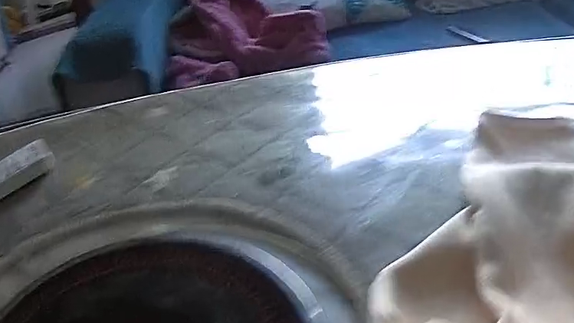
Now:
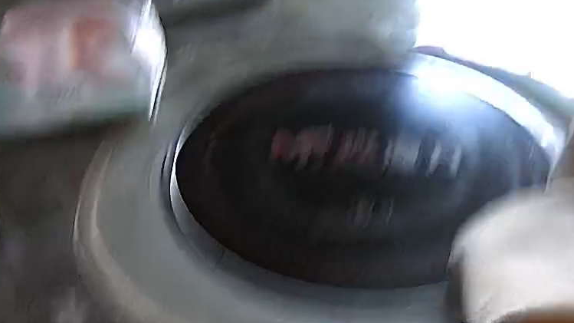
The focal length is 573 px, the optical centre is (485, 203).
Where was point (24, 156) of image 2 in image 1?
out of view
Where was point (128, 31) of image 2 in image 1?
out of view
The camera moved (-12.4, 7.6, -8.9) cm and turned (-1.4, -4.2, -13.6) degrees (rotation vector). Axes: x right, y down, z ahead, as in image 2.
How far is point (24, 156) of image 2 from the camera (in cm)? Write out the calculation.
Same point in image 1: out of view, so can't triangulate
Depth by eye ≈ 28.2 cm
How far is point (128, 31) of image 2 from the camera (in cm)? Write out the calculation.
Same point in image 1: out of view, so can't triangulate
Depth by eye ≈ 29.7 cm
